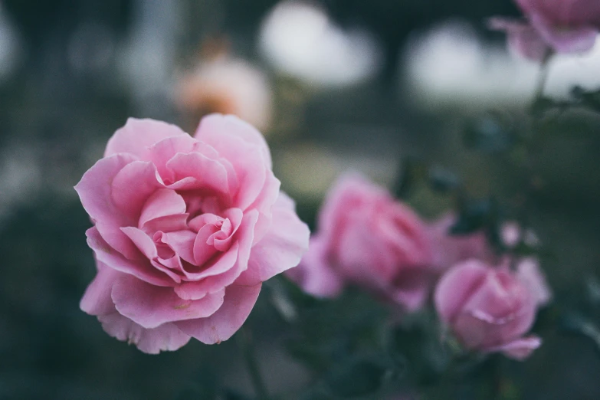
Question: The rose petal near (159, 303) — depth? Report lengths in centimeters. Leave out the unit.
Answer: 30.3

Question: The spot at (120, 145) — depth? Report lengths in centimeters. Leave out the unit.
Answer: 32.1

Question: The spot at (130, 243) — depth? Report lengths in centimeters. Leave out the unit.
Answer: 30.5

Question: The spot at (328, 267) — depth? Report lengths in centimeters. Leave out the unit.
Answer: 41.1

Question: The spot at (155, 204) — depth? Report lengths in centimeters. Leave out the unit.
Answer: 31.1

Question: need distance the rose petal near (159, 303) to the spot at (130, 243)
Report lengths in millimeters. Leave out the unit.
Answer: 25

